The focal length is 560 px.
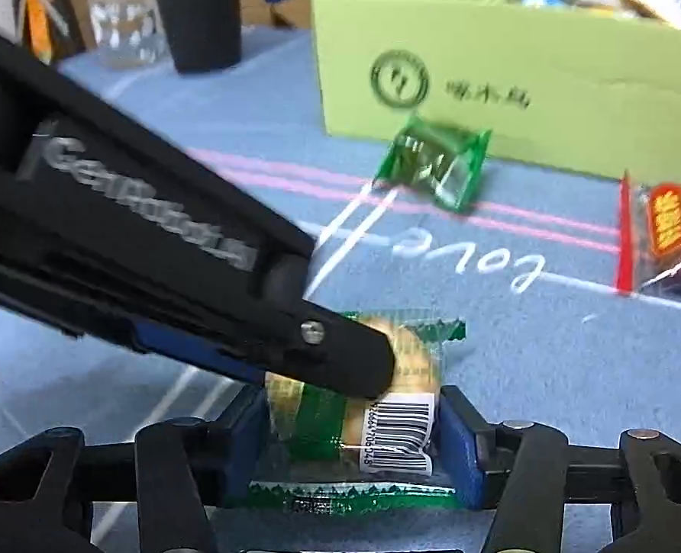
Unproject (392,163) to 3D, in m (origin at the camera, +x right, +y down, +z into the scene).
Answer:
(0.025, -0.056, 0.280)

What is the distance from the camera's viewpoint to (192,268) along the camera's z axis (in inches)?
3.65

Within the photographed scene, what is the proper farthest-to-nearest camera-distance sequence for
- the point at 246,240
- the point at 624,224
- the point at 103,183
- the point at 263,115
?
1. the point at 263,115
2. the point at 624,224
3. the point at 246,240
4. the point at 103,183

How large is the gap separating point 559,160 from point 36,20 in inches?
31.39

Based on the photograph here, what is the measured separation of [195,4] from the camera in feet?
1.44

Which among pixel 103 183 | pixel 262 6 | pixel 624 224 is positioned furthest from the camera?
pixel 262 6

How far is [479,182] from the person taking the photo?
0.946 feet

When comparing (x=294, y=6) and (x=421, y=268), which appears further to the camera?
(x=294, y=6)

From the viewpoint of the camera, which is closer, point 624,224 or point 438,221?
point 624,224

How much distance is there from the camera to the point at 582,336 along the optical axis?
19.5 cm

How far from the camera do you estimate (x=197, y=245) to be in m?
0.10

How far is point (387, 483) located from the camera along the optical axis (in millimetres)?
124

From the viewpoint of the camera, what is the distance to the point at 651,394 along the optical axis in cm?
16.9

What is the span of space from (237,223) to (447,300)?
0.434 ft

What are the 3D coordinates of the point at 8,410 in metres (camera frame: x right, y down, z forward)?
(-0.124, 0.051, 0.184)

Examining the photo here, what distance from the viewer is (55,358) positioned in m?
0.21

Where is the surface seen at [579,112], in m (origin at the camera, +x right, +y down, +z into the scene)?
(0.124, -0.085, 0.269)

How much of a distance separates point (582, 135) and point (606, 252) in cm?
7.7

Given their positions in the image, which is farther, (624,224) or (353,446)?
(624,224)

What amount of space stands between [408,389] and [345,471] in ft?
0.08

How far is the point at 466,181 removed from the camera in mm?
265

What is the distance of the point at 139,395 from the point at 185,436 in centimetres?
10.7

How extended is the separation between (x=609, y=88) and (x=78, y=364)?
274 millimetres
